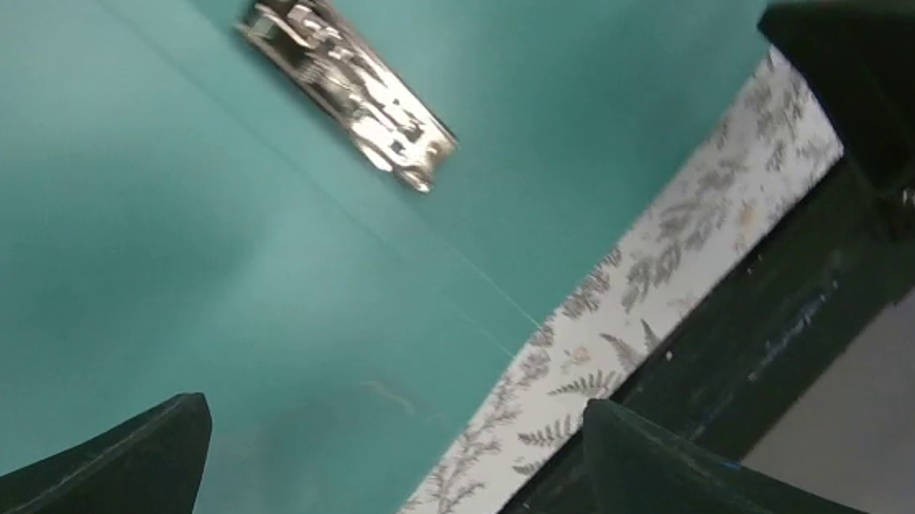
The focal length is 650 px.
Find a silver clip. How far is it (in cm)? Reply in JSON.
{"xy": [289, 23], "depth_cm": 24.5}
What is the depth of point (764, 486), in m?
0.09
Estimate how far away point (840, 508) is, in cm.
8.5
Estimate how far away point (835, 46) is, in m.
0.21
